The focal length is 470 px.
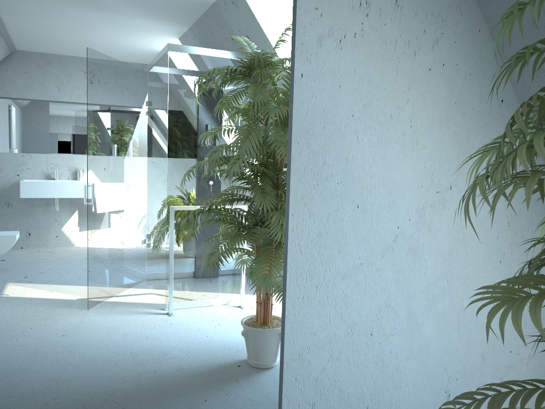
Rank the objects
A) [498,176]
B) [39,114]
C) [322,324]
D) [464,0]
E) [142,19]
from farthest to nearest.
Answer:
[464,0]
[322,324]
[142,19]
[39,114]
[498,176]

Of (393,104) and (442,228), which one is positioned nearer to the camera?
(393,104)

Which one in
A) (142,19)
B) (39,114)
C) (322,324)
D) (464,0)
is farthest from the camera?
(464,0)

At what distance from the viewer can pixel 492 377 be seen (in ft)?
7.15

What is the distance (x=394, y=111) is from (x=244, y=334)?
1.01m

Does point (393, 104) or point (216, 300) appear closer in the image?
point (216, 300)

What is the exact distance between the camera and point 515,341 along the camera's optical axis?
2.22 m

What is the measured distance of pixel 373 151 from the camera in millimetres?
1799

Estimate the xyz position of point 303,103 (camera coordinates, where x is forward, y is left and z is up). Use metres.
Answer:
(1.66, -0.11, 0.36)

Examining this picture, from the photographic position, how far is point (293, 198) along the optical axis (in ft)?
5.52

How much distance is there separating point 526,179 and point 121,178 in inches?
43.9

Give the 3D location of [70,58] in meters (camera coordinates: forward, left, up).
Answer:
(1.37, 0.59, 0.42)

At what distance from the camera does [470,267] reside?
6.75ft

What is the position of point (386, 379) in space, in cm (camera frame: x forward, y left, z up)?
(193, -47, -72)

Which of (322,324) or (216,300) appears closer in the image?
(216,300)

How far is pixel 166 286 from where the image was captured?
155 cm

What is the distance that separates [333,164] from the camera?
173 cm

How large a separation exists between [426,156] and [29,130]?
1428mm

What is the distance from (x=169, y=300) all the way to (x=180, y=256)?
5.8 inches

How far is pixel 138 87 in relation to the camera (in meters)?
1.45

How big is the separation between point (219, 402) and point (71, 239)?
2.51 feet

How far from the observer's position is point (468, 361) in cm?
211

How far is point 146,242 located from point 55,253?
0.87ft
